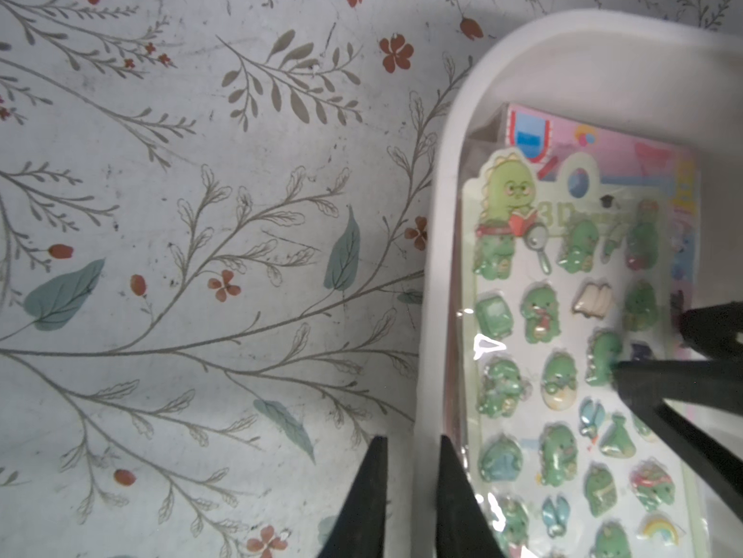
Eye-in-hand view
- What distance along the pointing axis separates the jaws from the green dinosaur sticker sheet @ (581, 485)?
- About 0.8 centimetres
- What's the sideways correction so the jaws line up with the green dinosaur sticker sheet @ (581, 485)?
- Right: 6.2 centimetres
